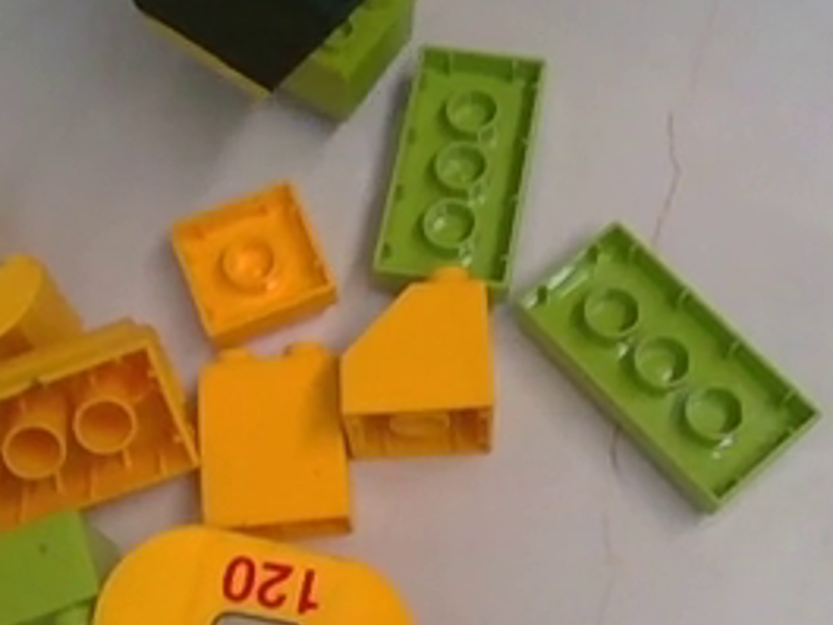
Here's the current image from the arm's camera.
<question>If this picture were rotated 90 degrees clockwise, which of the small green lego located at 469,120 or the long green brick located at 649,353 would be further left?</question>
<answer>the long green brick</answer>
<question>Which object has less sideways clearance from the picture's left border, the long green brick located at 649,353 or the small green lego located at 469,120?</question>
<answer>the small green lego</answer>
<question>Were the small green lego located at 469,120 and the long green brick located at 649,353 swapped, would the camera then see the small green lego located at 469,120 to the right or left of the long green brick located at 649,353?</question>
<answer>right</answer>
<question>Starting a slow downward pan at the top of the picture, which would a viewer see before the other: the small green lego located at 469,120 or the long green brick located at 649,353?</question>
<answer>the small green lego</answer>
